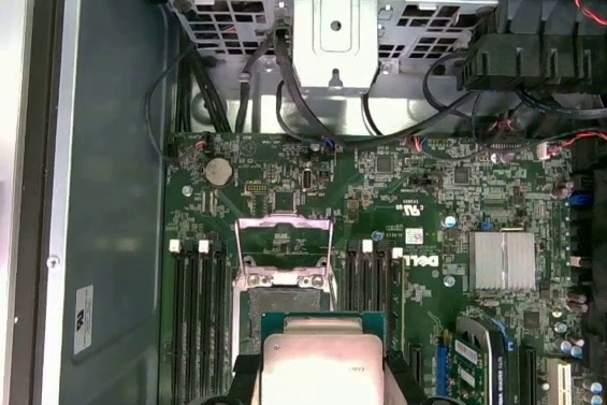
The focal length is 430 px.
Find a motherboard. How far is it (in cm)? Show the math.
Location: (446, 244)
Edge pixels: (163, 268), (573, 289)
Span in pixels = sqrt((573 - 163)^2 + (289 - 268)^2) = 411 px
Real span: about 30.2 cm
Distance = focal length * real span / span in pixels = 430 * 30.2 / 411 = 31.6 cm
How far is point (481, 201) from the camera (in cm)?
31.7
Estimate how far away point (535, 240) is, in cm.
31.5
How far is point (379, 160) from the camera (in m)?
0.319
